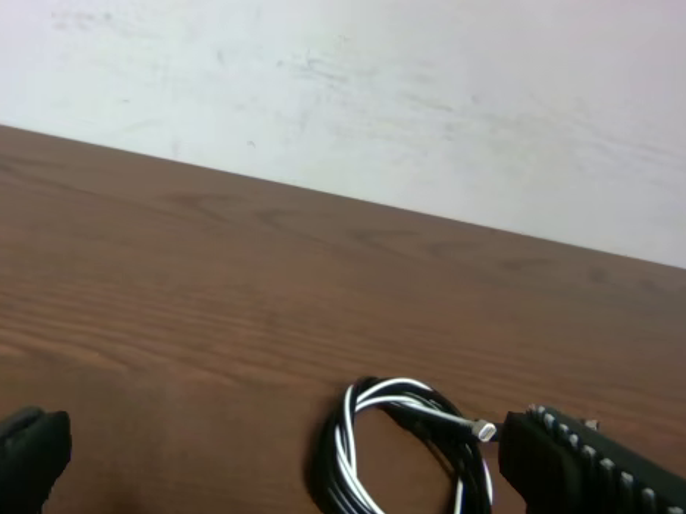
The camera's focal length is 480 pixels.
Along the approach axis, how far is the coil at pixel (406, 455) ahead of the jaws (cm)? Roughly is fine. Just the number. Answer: 14
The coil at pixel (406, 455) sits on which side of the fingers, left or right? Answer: right
